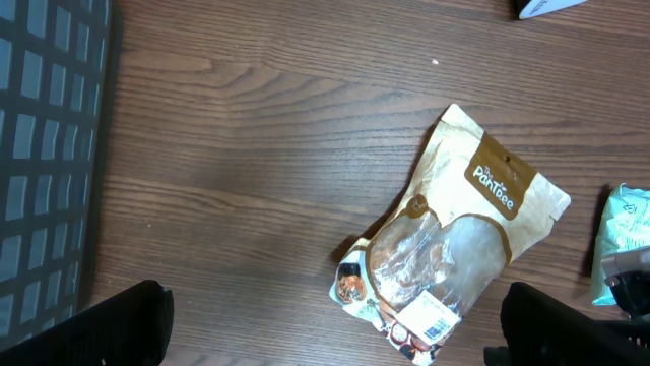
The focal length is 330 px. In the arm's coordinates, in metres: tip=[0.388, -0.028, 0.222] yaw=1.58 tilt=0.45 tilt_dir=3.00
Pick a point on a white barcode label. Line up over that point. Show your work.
White barcode label: at (428, 318)
Where the gripper would land: (310, 215)
Offset right in the image ≈ 0.110 m
Offset up in the image ≈ -0.092 m
Image right, in the arm's axes = (cos(yaw), sin(yaw)) = (cos(1.58), sin(1.58)) = (-0.009, 1.000)
Image up, in the arm's axes = (-sin(yaw), cos(yaw)) = (-1.000, -0.009)
Move = offset right × image right + offset up × image up = 0.110 × (-0.009, 1.000) + (-0.092) × (-1.000, -0.009) = (0.091, 0.111) m
New position = tip + move = (0.388, -0.028) + (0.091, 0.111) = (0.479, 0.083) m
Length of the move = √(0.091² + 0.111²) = 0.144 m
Already lined up (within 0.02 m)? 0.144 ≥ 0.02, so no
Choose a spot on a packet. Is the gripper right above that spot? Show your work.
Packet: at (481, 206)
Where the gripper would land: (310, 215)
Offset right in the image ≈ 0.160 m
Offset up in the image ≈ 0.013 m
Image right, in the arm's axes = (cos(yaw), sin(yaw)) = (cos(1.58), sin(1.58)) = (-0.009, 1.000)
Image up, in the arm's axes = (-sin(yaw), cos(yaw)) = (-1.000, -0.009)
Move = offset right × image right + offset up × image up = 0.160 × (-0.009, 1.000) + 0.013 × (-1.000, -0.009) = (-0.014, 0.160) m
New position = tip + move = (0.388, -0.028) + (-0.014, 0.160) = (0.374, 0.132) m
Length of the move = √((-0.014)² + 0.160²) = 0.161 m
Lined up (within 0.02 m)? 0.161 ≥ 0.02, so no
